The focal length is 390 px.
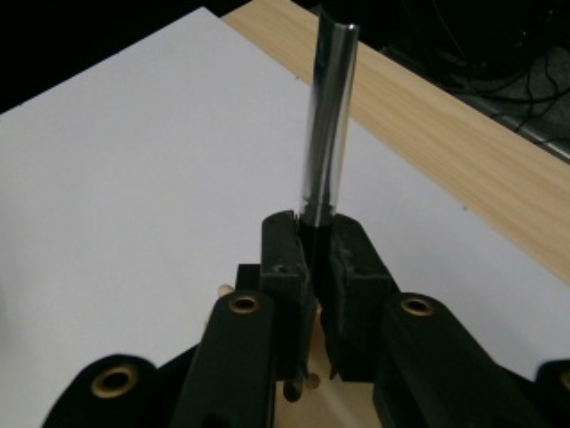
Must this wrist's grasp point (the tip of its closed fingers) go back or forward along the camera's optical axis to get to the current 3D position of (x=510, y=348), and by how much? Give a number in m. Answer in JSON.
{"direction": "forward", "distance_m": 0.108}

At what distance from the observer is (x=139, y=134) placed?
1.206 ft

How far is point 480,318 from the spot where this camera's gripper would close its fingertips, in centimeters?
17.1

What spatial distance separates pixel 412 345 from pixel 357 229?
0.138 feet

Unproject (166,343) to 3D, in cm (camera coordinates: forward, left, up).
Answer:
(25.0, 7.8, -8.5)

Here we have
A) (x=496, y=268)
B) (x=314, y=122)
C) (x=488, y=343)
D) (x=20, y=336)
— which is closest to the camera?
(x=314, y=122)

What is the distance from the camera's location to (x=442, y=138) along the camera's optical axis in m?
0.341

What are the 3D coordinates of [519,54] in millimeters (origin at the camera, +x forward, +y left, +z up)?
(1263, -746, 509)

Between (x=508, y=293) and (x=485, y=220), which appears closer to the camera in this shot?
(x=508, y=293)

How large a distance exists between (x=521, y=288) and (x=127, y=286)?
10.29 inches

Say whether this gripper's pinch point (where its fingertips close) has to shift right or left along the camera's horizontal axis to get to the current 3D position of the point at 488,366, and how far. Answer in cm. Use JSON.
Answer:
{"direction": "right", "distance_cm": 2.6}

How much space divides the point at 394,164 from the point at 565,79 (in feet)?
4.432

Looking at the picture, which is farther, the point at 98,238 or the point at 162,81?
the point at 162,81

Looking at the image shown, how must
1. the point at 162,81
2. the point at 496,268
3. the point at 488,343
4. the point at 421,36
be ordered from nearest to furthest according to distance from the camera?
the point at 488,343
the point at 496,268
the point at 162,81
the point at 421,36

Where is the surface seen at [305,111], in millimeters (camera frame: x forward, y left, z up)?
(350, -18, 92)

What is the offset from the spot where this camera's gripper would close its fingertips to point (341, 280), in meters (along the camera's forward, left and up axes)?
(-0.031, -0.008, -0.005)

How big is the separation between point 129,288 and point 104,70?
0.292 metres

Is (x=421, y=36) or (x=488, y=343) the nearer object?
(x=488, y=343)

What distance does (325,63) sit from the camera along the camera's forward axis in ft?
0.248

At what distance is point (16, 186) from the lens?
356mm

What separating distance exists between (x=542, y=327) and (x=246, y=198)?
208 mm

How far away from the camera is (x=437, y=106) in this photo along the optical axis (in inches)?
14.28

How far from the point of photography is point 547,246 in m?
0.275

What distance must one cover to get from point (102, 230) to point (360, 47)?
325mm

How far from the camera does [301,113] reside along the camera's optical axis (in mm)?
349

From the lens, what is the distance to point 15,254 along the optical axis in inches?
12.26

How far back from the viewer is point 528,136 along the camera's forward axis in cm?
120.0
